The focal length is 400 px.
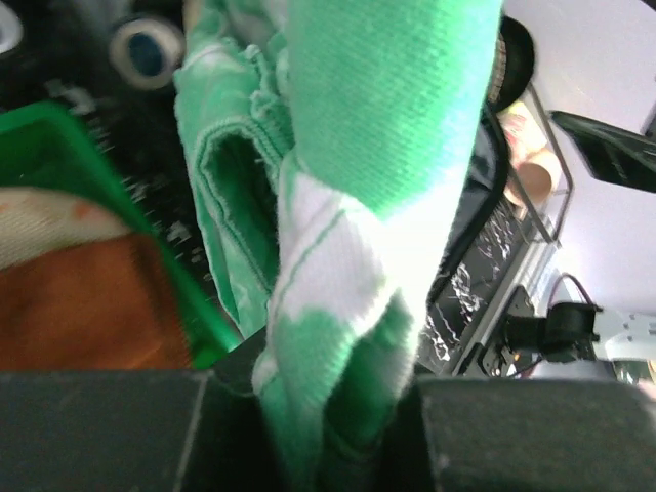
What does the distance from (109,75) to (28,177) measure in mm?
107

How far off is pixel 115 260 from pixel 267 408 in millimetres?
234

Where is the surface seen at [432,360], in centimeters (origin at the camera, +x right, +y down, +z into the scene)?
(15.0, 16.2, 58.4)

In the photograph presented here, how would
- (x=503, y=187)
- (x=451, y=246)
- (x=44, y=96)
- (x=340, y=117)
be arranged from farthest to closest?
(x=503, y=187) > (x=451, y=246) > (x=44, y=96) > (x=340, y=117)

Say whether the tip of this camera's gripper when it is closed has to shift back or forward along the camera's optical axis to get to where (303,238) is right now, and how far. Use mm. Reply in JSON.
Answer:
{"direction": "back", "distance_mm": 89}

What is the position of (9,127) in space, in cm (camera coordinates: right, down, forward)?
(-21.3, -8.2, 26.4)

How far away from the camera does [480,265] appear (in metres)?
0.69

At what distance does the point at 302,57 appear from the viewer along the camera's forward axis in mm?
56

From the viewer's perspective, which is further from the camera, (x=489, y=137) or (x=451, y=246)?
(x=489, y=137)

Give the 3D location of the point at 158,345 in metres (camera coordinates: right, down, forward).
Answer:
(-0.117, 0.066, 0.273)

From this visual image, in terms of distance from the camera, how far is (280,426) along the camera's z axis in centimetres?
6.0

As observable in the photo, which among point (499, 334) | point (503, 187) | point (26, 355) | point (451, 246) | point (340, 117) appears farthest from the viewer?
point (499, 334)

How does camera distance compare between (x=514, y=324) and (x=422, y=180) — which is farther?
(x=514, y=324)

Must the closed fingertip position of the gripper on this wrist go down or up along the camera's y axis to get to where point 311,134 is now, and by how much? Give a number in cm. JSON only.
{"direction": "up", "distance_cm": 3.6}

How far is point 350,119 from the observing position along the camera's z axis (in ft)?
0.18

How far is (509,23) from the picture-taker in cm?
58.6

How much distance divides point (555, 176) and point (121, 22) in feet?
2.31

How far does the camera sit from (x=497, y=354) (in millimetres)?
668

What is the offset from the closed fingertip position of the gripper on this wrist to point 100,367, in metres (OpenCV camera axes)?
(-0.142, 0.055, 0.101)

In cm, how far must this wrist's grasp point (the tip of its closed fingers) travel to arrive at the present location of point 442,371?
50.7

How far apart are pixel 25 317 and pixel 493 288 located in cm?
67.0

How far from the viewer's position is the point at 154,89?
35.6 centimetres

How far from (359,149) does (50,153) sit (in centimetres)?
34.4

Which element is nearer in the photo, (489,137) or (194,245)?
(194,245)

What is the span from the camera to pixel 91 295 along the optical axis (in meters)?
0.25

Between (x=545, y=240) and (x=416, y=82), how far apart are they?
0.87 m

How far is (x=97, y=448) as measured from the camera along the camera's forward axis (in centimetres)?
3.0
